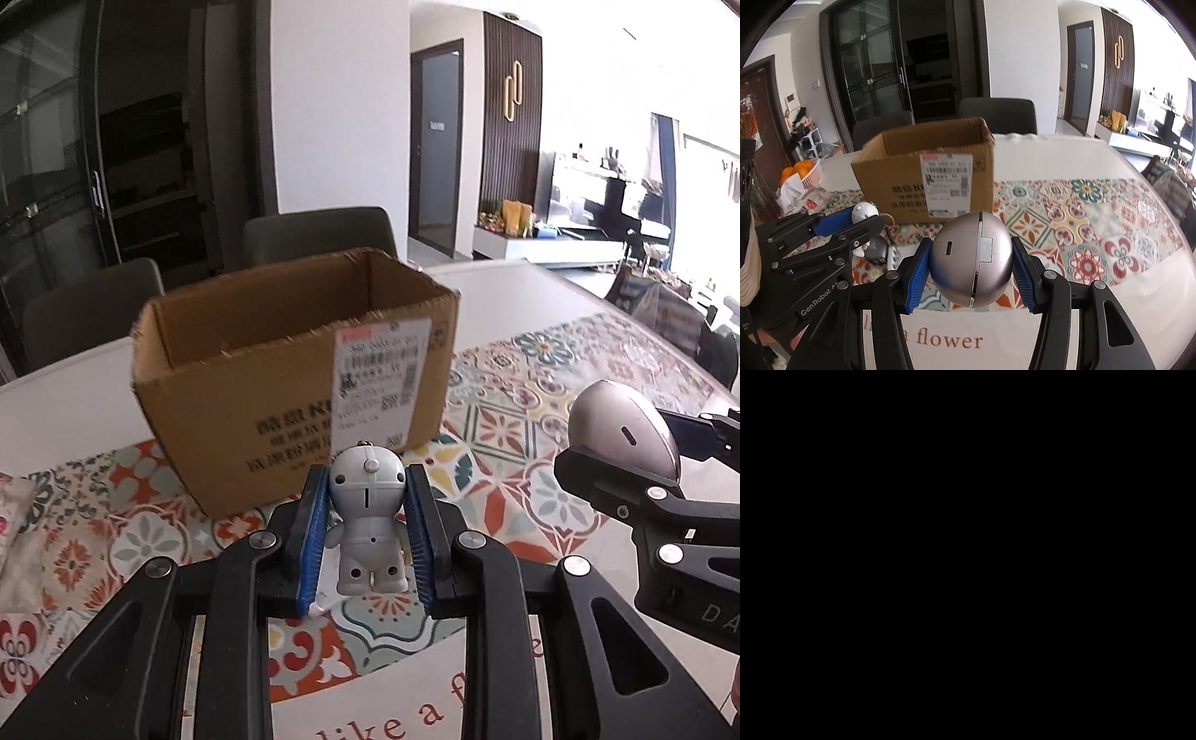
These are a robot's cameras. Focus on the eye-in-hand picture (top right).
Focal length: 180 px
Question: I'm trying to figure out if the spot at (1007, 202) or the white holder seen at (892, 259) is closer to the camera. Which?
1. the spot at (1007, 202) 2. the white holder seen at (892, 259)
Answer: 2

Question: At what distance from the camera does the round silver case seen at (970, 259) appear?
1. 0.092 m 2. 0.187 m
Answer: 1

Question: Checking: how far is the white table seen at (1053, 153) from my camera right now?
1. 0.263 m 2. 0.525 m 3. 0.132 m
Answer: 2

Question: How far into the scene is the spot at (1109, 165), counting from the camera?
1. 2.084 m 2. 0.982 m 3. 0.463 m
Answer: 3

